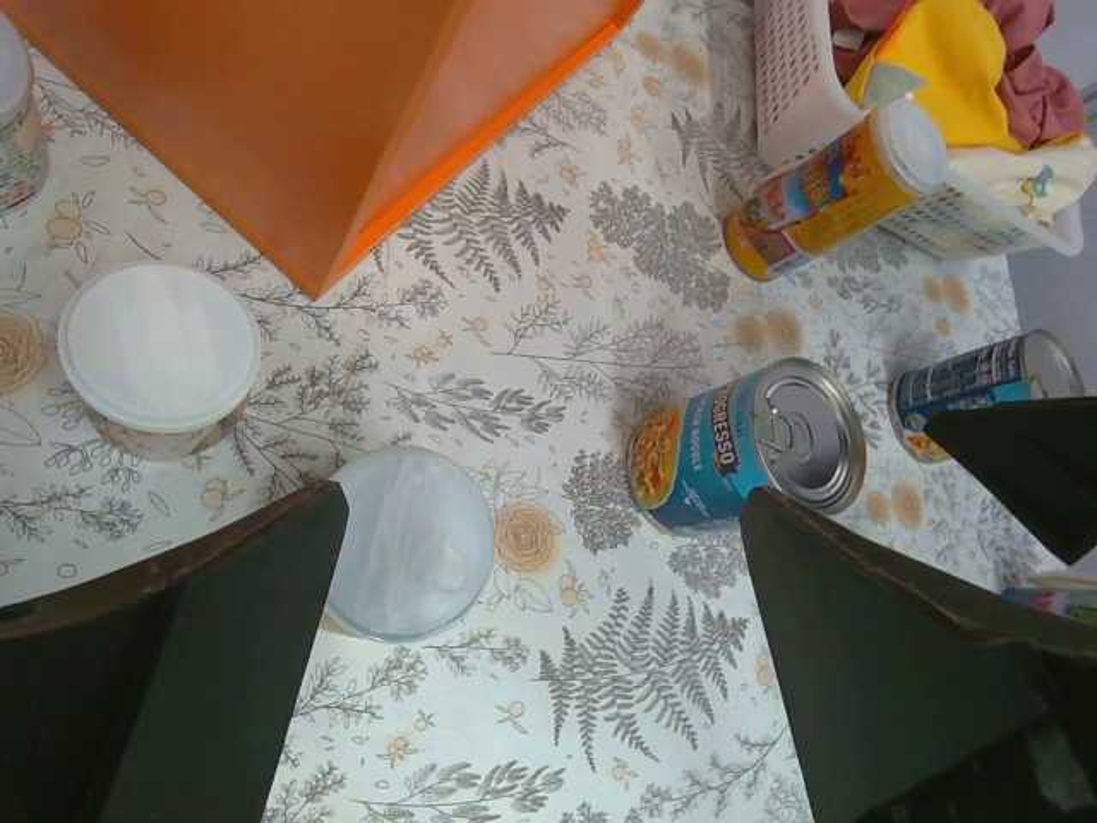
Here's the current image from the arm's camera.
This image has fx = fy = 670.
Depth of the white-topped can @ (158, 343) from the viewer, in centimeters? 24.1 centimeters
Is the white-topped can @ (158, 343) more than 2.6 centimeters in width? yep
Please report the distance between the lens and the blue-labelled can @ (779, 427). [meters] 0.343 meters
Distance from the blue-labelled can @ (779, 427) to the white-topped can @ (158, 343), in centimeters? 28.2 centimeters
